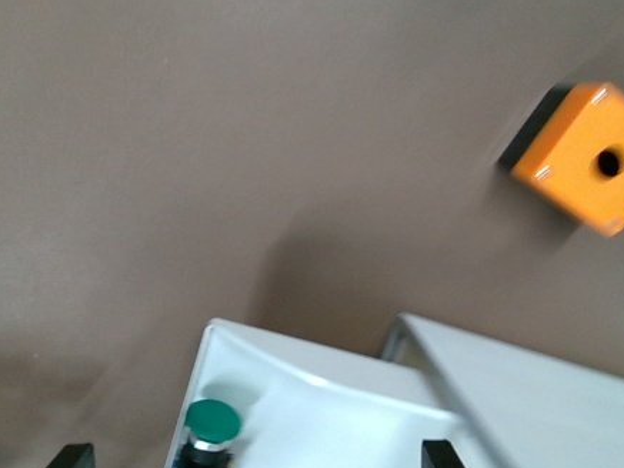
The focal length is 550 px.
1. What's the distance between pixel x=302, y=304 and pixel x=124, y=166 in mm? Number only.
173
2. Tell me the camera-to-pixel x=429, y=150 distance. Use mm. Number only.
421
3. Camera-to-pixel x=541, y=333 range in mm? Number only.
472
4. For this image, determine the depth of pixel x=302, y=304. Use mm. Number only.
445
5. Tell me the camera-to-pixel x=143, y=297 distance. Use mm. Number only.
431
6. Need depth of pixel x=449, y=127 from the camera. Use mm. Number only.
418
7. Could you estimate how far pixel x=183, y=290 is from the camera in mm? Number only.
433
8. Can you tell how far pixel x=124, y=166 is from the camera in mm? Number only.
404
